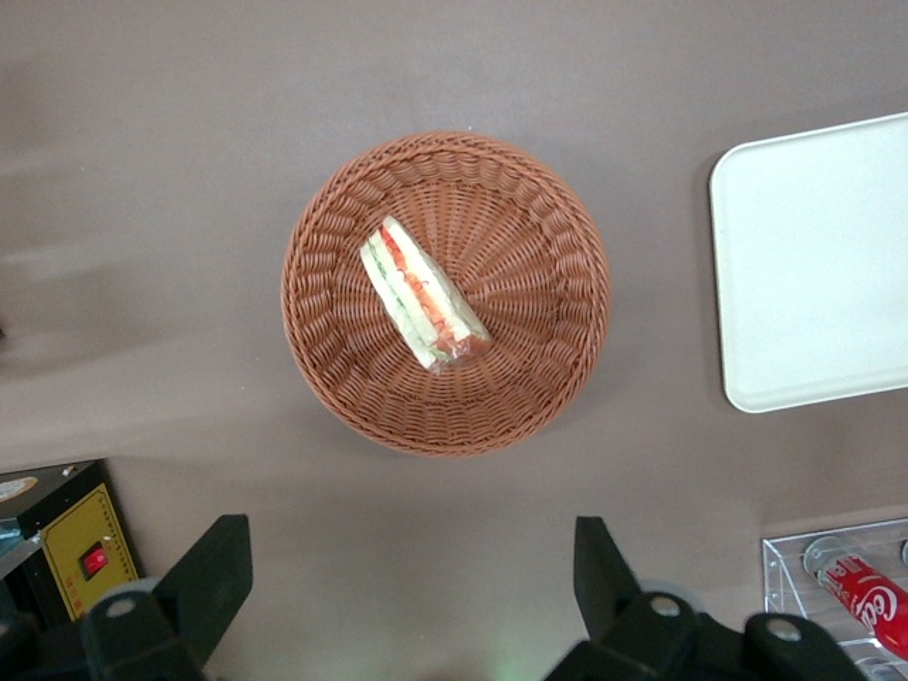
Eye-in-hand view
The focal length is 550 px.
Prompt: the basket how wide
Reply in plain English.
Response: 0.291 metres wide.

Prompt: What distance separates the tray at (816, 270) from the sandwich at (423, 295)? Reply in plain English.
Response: approx 0.391 metres

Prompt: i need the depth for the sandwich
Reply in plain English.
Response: About 0.444 metres from the camera.

